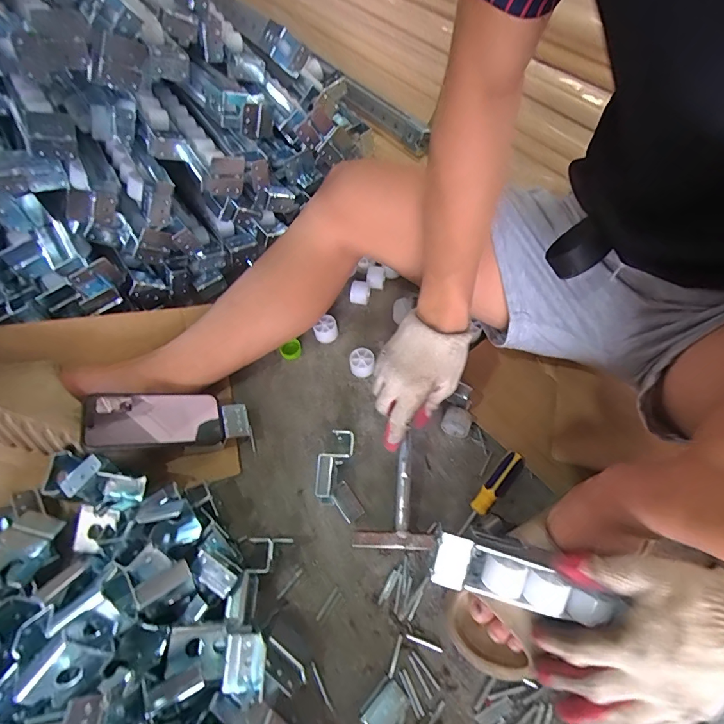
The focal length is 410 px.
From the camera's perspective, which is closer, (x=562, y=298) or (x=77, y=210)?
(x=562, y=298)

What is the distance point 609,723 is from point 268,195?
673 mm

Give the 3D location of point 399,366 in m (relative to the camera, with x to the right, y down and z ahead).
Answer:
(0.042, 0.005, 0.457)

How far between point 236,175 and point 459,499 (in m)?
0.504

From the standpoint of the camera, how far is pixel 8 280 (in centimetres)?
59.0

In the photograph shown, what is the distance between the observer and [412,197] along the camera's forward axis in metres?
0.511

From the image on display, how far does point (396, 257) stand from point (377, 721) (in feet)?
1.661

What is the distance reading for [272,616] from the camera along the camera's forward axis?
0.441 meters

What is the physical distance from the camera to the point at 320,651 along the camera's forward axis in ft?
1.400

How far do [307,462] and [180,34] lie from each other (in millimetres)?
608

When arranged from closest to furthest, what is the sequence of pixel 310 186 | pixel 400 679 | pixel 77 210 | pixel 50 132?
pixel 400 679, pixel 50 132, pixel 77 210, pixel 310 186

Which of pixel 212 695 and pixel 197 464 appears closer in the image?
pixel 212 695

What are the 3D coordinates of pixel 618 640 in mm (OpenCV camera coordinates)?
(193, 209, 309)

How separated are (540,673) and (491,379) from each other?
321 millimetres

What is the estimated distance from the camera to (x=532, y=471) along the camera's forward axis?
0.508 m

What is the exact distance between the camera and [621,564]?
0.326 metres

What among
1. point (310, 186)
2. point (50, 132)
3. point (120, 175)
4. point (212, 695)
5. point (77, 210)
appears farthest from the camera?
point (310, 186)

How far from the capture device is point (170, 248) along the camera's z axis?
58.7cm

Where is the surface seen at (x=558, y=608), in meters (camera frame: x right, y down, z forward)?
(0.165, 0.207, 0.346)

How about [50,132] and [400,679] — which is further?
[50,132]

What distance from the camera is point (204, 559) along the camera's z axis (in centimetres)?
41.0

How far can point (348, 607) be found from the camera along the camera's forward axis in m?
0.445

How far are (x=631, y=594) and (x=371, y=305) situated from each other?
1.537 ft
